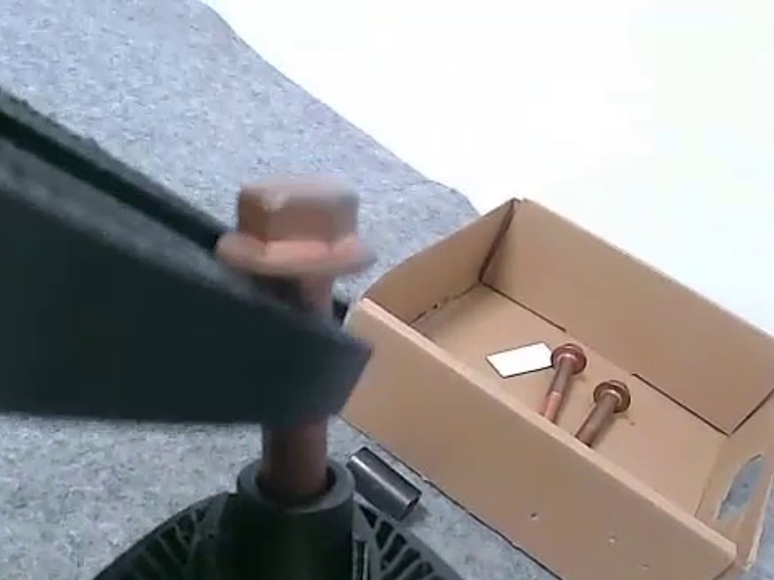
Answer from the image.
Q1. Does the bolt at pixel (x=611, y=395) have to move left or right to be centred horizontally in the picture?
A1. Left

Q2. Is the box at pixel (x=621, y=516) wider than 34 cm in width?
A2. No

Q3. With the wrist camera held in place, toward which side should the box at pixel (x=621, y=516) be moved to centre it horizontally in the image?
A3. Left

